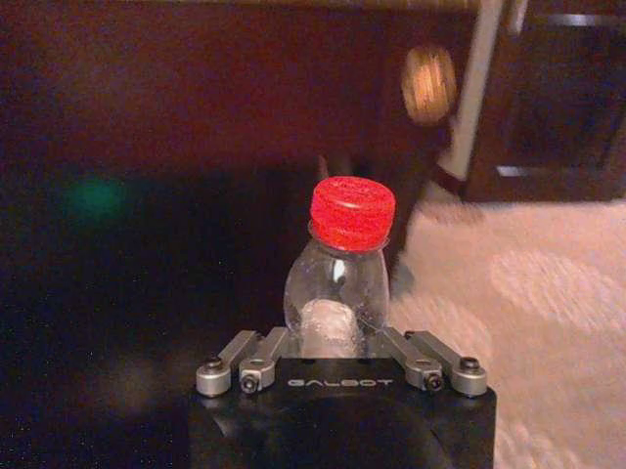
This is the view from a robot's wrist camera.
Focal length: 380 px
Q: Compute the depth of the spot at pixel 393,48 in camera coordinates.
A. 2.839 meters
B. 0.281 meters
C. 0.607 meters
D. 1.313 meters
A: B
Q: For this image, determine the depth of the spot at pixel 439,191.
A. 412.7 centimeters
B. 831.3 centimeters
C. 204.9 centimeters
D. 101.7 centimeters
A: C
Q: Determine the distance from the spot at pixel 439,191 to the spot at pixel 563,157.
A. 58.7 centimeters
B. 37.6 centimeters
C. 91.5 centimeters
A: A
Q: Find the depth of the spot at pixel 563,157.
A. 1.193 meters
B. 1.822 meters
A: B
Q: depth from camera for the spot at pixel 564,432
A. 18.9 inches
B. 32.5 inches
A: B
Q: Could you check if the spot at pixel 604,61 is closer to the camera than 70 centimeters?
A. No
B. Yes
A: A
